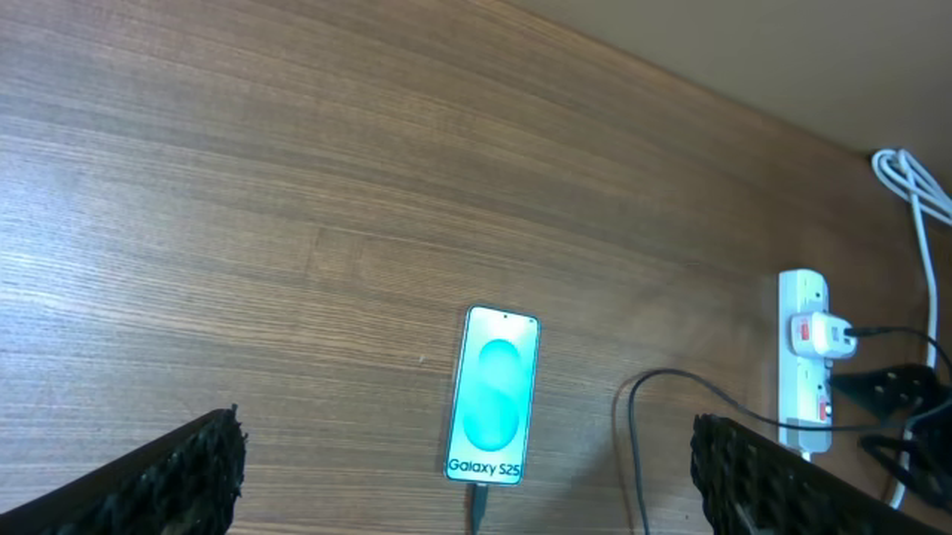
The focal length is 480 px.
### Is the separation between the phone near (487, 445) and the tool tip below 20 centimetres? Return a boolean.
False

